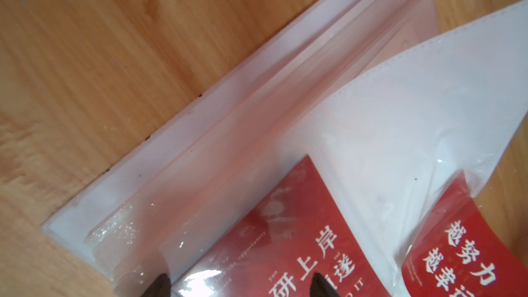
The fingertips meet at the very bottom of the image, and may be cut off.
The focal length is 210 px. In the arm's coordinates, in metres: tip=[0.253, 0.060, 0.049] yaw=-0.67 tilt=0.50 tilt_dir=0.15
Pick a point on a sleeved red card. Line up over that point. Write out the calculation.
Sleeved red card: pixel (245, 286)
Spot straight below the gripper: (225, 265)
Error right in the picture: about 0.011 m
Error up in the picture: about -0.012 m
Picture right, in the arm's axes = (cos(yaw), sin(yaw)) = (cos(-0.67), sin(-0.67)) = (0.784, -0.621)
Picture up, in the arm's axes = (-sin(yaw), cos(yaw)) = (0.621, 0.784)
Move = error right * picture right + error up * picture up = 0.011 * (0.784, -0.621) + (-0.012) * (0.621, 0.784) = (0.001, -0.016) m
Goal = tip + move = (0.253, 0.060) + (0.001, -0.016) = (0.254, 0.044) m
Distance to move = sqrt(0.001^2 + (-0.016)^2) = 0.016 m
Already lined up (within 0.02 m)? 0.016 < 0.02, so yes
